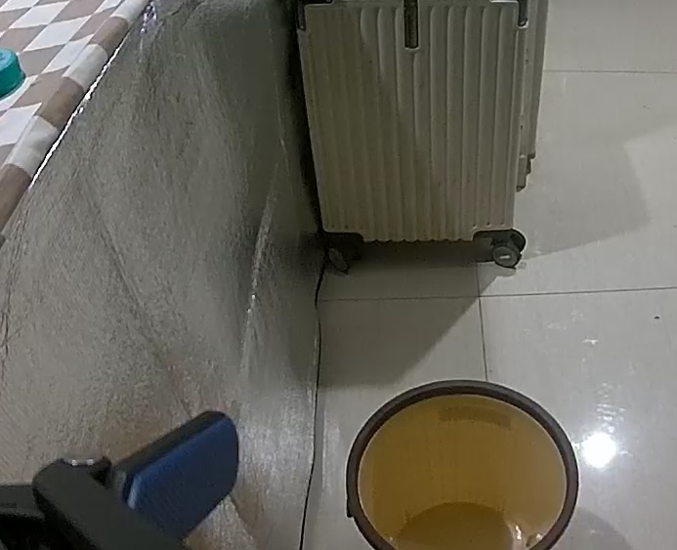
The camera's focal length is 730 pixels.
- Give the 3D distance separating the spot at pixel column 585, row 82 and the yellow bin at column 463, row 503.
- Around 120.9 centimeters.
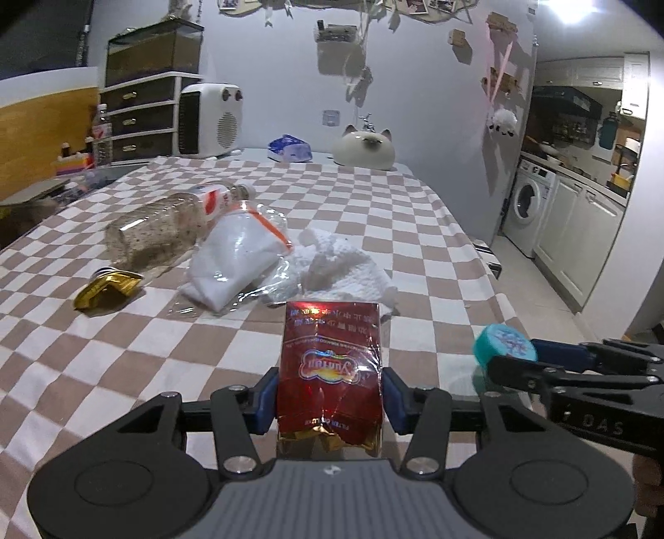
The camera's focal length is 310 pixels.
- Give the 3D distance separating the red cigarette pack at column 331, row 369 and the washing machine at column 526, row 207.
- Around 299.9 centimeters.
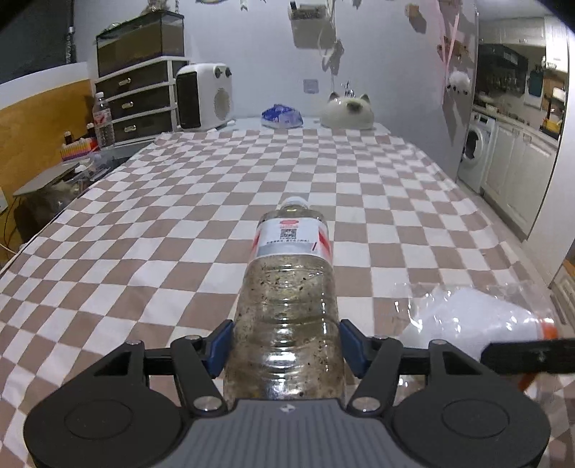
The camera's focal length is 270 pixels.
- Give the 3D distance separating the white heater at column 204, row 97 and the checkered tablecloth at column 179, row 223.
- Around 54.5 centimeters.
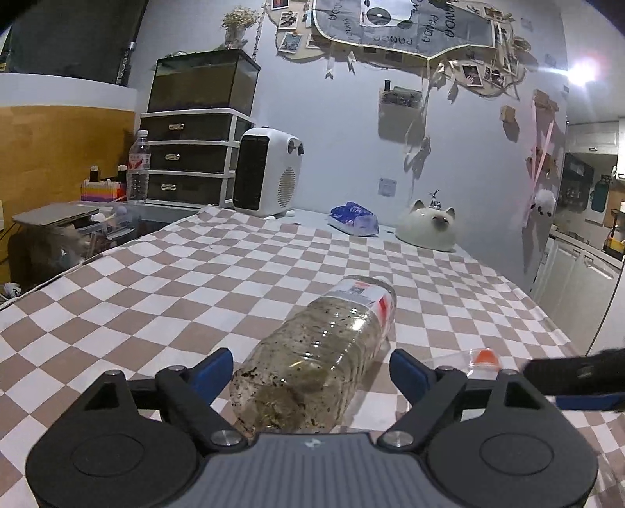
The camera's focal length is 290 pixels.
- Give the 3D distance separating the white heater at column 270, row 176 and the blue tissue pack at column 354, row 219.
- Around 22.9 centimeters.
